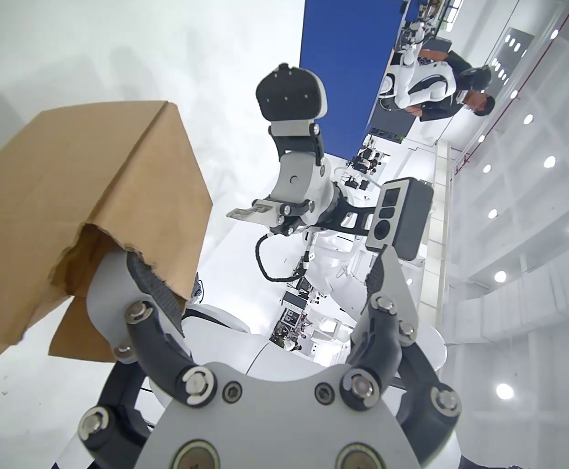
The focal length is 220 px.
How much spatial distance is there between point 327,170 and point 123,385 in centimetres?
23.0

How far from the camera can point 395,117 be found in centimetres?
534.2

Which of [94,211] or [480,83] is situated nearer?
[94,211]

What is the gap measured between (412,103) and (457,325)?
7591 mm

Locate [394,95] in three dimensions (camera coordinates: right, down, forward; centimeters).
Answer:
(94.1, -118.5, 186.1)

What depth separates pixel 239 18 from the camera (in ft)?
0.811

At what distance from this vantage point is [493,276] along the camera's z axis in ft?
21.113

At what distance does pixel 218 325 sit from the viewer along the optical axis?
488 millimetres

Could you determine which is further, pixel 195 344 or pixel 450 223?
pixel 450 223

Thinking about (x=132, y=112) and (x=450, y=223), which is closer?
(x=132, y=112)

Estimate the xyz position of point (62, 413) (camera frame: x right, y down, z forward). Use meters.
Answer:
(-0.269, 0.217, 0.217)

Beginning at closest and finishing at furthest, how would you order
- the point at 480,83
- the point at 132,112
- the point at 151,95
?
the point at 132,112 → the point at 151,95 → the point at 480,83

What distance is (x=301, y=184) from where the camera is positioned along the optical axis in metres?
0.212

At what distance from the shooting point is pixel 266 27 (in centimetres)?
29.6

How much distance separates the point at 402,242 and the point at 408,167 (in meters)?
9.698

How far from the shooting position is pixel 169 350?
5.9 centimetres

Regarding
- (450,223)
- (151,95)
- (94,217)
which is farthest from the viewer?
(450,223)

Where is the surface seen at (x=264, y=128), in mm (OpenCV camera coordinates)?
(-38, -198, 408)

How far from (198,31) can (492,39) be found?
359.76 inches

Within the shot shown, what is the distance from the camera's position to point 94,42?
136 mm

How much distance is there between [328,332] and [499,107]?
8685 mm

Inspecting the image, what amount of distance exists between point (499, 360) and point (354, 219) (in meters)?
8.377

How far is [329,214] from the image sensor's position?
268mm
